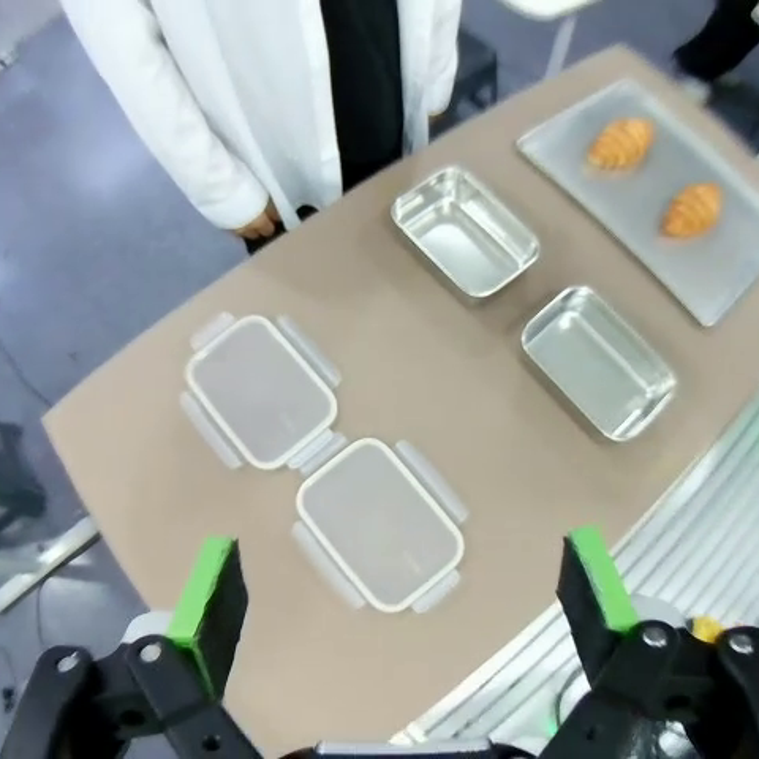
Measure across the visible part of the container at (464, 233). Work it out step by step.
Real size ≈ 18.0 cm
Opposite edges: (416, 187), (512, 278)
Size in the image = √((512 − 416)² + (278 − 187)²) = 132 px
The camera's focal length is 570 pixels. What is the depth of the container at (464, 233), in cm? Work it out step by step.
Distance from the camera = focal length × real size / size in the image = 570 × 18.0 / 132 = 77.7 cm
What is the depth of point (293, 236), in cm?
77.1
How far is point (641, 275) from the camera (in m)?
0.768
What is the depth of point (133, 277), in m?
1.736
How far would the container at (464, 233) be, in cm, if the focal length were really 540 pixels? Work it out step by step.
Distance from the camera = focal length × real size / size in the image = 540 × 18.0 / 132 = 73.6 cm
